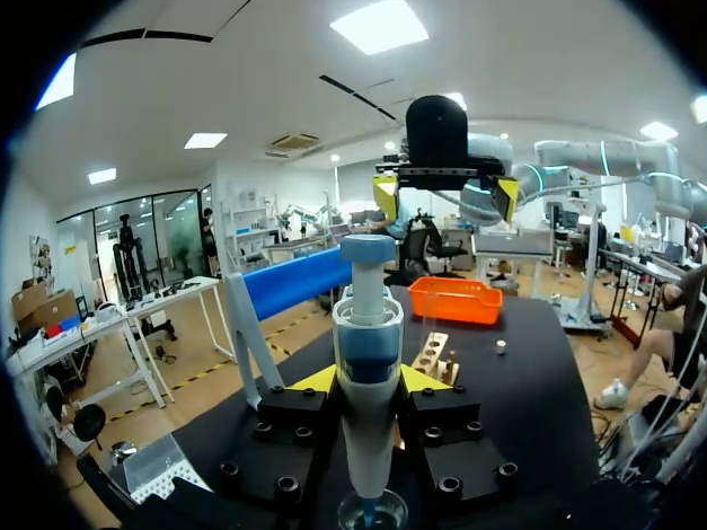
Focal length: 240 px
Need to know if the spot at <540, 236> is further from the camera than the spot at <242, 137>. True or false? true
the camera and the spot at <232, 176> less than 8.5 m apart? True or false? true
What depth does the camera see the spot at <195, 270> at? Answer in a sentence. The spot at <195, 270> lies at roughly 5.09 m from the camera.
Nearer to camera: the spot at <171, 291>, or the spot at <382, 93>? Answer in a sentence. Of the spot at <171, 291> and the spot at <382, 93>, the camera is closer to the spot at <171, 291>.
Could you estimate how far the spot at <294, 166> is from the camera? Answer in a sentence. The spot at <294, 166> is at a depth of 5.57 m.
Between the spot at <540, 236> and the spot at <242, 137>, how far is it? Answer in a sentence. As the crow flies, the spot at <242, 137> to the spot at <540, 236> is 5.97 m.
